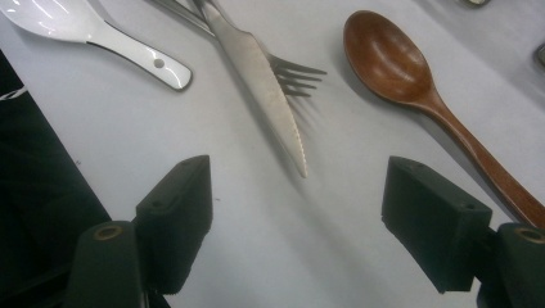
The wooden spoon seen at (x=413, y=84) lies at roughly 163 millimetres from the camera.
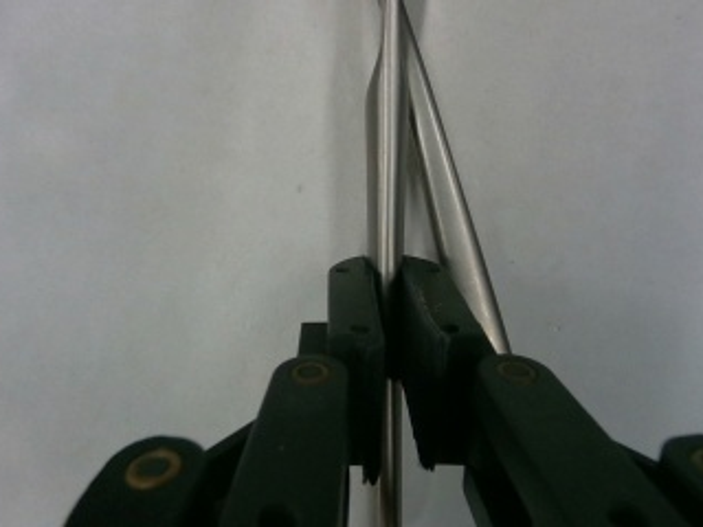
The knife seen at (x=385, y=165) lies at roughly 93 millimetres from the camera.
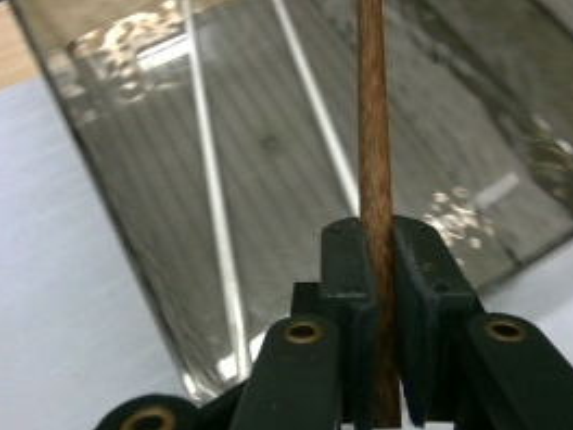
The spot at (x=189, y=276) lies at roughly 231 millimetres from the camera.
